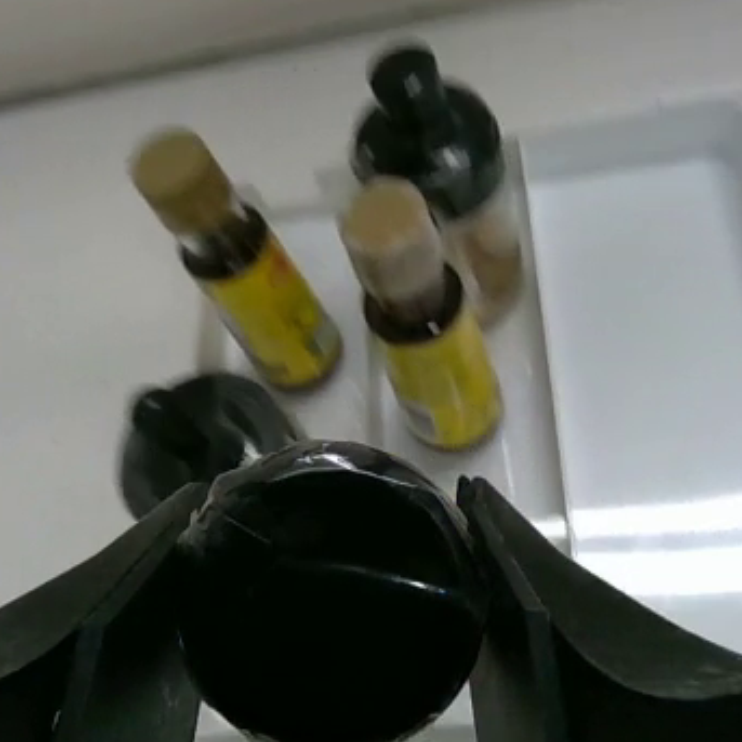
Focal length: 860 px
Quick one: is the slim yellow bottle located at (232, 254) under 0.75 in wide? No.
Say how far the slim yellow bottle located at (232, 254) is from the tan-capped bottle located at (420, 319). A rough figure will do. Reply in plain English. Between the slim yellow bottle located at (232, 254) and the tan-capped bottle located at (420, 319), the distance is 3 in.
